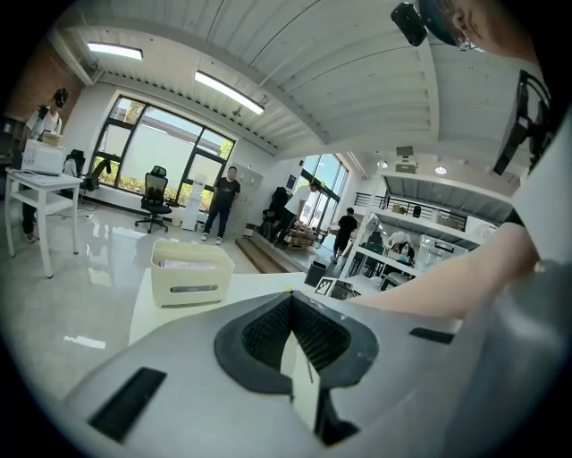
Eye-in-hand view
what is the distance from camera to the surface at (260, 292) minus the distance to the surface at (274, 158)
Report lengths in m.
-3.43 meters.
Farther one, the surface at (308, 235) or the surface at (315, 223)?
The surface at (315, 223).
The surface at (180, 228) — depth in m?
2.55 meters.
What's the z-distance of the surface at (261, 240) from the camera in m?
3.48 meters.
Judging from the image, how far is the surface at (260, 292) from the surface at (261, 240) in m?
3.05 meters.
